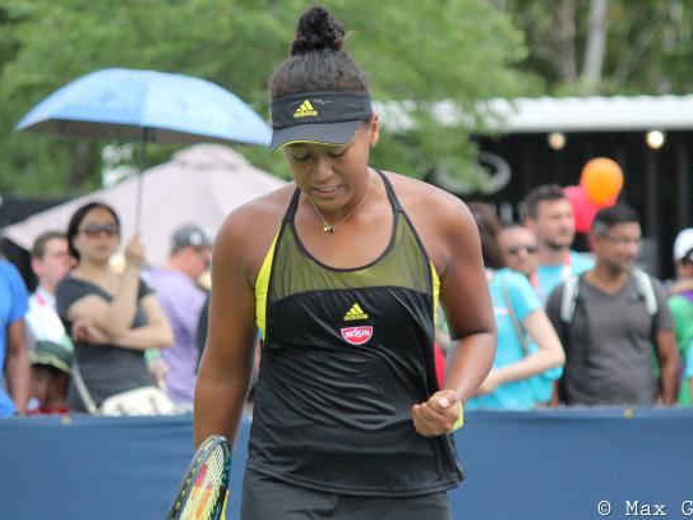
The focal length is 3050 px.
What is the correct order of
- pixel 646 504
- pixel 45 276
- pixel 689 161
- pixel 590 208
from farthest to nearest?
pixel 689 161 → pixel 590 208 → pixel 45 276 → pixel 646 504

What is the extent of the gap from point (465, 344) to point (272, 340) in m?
0.63

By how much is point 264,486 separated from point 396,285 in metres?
0.67

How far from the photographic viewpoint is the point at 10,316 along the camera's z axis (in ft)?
50.8

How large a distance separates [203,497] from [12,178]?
128ft

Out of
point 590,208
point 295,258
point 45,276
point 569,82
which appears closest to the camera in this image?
point 295,258

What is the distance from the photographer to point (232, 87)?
30.9 m

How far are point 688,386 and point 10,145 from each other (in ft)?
99.7

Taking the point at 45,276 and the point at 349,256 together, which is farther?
the point at 45,276

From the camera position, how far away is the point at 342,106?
26.3ft

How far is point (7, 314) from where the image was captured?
604 inches

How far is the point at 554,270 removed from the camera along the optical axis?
1841cm

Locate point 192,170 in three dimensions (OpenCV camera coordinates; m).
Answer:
(-1.40, -0.81, 27.71)

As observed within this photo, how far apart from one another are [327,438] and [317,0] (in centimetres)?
2207

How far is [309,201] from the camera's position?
27.4 feet

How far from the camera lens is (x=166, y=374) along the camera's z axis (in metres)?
18.1

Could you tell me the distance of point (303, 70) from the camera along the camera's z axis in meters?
8.12

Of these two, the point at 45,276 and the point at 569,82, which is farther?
the point at 569,82

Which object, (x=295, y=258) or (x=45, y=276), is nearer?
(x=295, y=258)

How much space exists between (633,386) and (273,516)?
807cm

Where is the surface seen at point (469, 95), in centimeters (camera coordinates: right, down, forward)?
(129, -173, 3204)

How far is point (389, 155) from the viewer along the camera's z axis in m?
31.4

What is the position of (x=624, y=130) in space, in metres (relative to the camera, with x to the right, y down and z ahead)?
(3.03, -1.40, 33.20)
